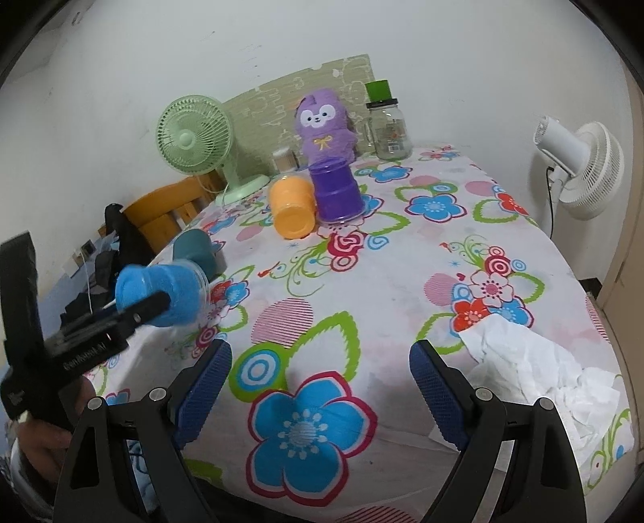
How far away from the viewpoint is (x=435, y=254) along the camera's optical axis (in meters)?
0.220

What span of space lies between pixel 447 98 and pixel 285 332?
68.5 cm

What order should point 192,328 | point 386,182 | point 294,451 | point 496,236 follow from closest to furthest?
point 294,451, point 496,236, point 192,328, point 386,182

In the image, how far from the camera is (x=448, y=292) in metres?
0.180

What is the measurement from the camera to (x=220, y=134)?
0.483 metres

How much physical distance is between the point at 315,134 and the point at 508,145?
56.0cm

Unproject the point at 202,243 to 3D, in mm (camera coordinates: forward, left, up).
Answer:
(310, 161, 43)

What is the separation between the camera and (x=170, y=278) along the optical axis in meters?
0.190

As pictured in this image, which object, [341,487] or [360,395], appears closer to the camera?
[341,487]

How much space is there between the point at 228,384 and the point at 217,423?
0.115 ft

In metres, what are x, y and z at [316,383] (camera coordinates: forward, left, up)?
(0.157, 0.002, -0.074)

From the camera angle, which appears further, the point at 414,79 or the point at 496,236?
the point at 414,79

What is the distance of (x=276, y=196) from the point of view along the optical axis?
32.1cm

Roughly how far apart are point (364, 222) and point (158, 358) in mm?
298

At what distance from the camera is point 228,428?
0.144 meters

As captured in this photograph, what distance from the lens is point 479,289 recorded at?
0.561 ft

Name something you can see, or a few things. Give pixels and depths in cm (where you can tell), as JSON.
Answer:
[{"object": "glass jar", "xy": [389, 129]}, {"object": "table", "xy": [402, 262], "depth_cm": 22.6}]

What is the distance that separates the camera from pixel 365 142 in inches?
23.72
